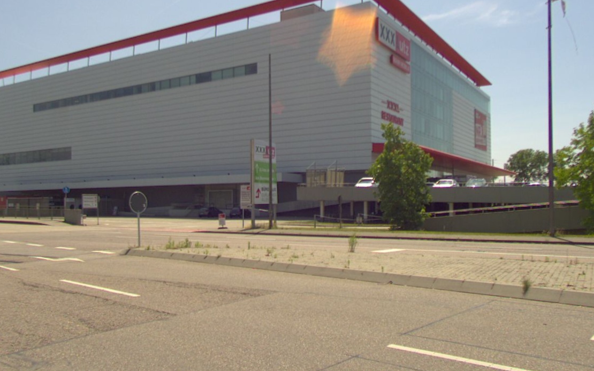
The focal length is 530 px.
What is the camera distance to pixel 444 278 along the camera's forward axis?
10.3 metres

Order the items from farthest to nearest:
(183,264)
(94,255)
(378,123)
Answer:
1. (378,123)
2. (94,255)
3. (183,264)

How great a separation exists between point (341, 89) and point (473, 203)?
31565 millimetres

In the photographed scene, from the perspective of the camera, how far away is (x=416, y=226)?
33975 mm

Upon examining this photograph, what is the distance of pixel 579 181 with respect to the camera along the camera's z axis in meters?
28.8

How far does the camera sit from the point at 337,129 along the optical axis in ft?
235

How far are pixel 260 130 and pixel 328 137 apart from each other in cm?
1123

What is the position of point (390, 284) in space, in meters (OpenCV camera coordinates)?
(1.70, 1.76, 9.94)

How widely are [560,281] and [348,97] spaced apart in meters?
62.8

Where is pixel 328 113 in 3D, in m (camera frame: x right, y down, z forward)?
(4.15, -9.52, 72.54)

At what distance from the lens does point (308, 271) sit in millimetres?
11693

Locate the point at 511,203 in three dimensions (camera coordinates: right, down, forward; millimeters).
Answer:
(16850, 1424, 43323)

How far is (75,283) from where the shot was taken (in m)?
11.5

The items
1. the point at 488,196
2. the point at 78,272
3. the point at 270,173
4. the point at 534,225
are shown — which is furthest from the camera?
the point at 488,196

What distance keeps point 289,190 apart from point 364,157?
12.4 meters

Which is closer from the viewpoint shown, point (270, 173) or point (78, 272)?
point (78, 272)

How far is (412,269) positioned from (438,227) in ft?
79.5

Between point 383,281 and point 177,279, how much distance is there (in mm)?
4600

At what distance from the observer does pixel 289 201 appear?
249 ft

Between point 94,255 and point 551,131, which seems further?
point 551,131

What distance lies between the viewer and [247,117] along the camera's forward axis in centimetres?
7939

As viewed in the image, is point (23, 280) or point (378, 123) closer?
point (23, 280)

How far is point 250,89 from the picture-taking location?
260 ft
